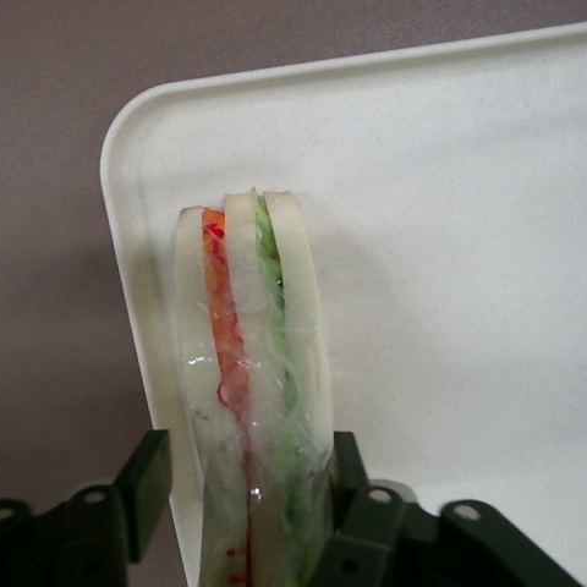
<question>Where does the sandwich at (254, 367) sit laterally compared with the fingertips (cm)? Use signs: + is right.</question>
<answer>+0.2</answer>
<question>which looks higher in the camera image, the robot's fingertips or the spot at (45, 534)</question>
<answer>The robot's fingertips</answer>
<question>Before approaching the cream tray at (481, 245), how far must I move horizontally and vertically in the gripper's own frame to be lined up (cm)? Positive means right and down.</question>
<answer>(+9.1, -6.9)</answer>
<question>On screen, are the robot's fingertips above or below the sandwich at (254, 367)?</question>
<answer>Below</answer>
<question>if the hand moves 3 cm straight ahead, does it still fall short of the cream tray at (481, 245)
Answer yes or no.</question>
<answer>Yes</answer>
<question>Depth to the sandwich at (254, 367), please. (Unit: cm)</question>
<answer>13.9</answer>
